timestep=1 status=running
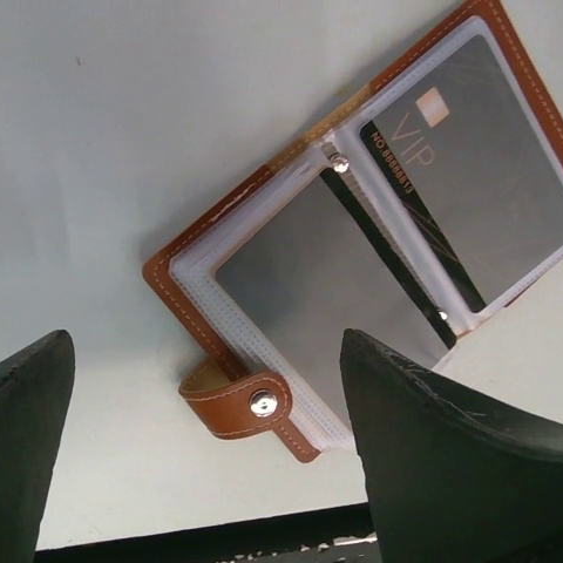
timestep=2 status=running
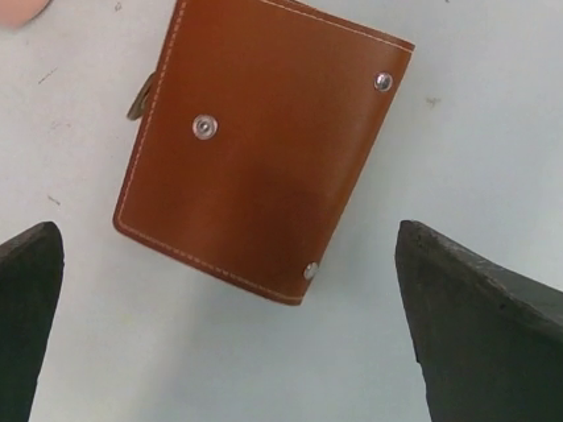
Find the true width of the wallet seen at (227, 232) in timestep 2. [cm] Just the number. 8.8
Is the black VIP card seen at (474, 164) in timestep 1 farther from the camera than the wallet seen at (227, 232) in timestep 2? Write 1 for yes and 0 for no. 0
